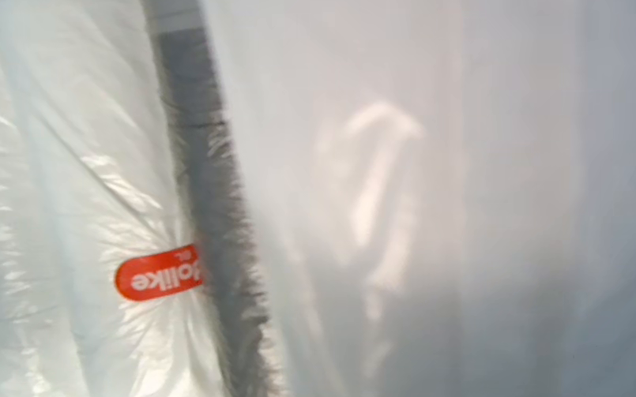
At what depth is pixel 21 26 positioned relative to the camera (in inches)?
5.15

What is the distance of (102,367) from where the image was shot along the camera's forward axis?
0.480 ft

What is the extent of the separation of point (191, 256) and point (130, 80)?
0.126ft

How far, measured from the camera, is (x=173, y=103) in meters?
0.13

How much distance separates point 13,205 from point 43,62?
0.126 feet

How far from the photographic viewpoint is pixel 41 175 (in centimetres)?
14.0

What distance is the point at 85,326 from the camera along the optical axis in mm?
146

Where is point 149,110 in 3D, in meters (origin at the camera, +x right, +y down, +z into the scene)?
(-0.034, -0.018, 0.131)

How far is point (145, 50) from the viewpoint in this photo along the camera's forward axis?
0.422ft

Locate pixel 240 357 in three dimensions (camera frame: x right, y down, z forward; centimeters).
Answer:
(-1.6, 3.4, 12.9)

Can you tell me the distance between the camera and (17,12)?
0.428 feet

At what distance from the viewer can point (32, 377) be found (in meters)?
0.16
